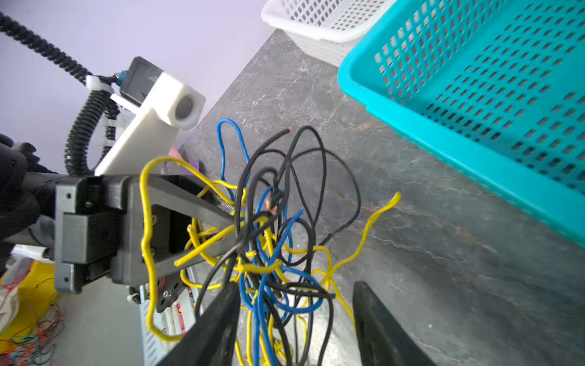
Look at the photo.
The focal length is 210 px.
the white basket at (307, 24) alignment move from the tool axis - right 1.9 cm / up 13.2 cm
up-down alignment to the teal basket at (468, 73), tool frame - up 8.0 cm
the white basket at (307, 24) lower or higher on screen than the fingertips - higher
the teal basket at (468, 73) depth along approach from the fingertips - 20.5 cm
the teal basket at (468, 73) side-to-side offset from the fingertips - right 20.8 cm
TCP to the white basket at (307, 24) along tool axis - 26.2 cm
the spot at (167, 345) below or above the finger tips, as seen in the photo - below
